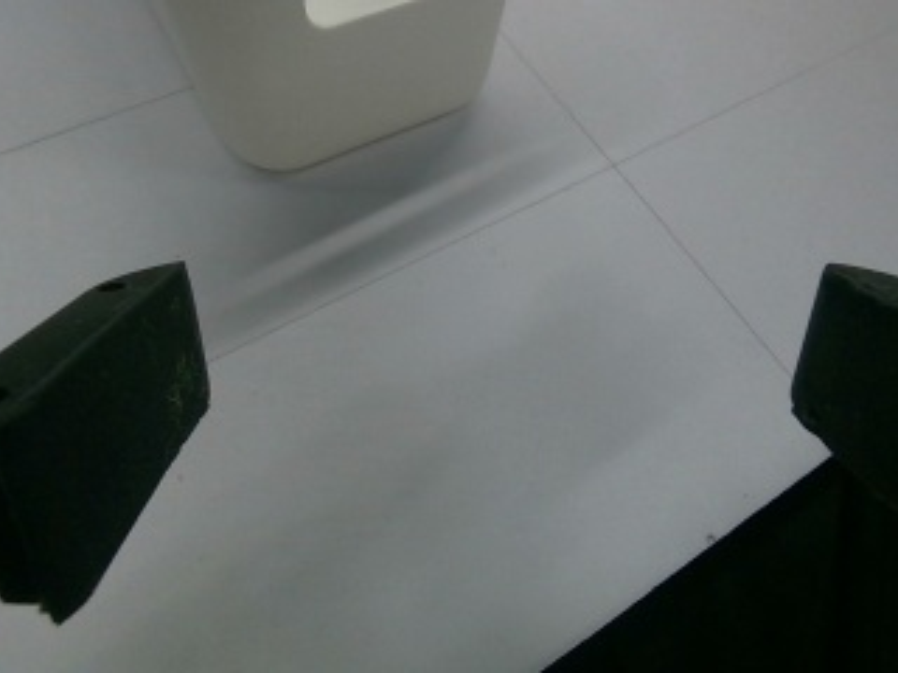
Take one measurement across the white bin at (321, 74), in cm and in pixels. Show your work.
Real span ≈ 8.5 cm
Opposite edges: (195, 85), (481, 85)
Span in pixels = 481 − 195 = 286 px
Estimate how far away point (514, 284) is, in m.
0.179
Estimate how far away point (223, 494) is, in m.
0.148
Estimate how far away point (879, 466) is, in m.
0.075
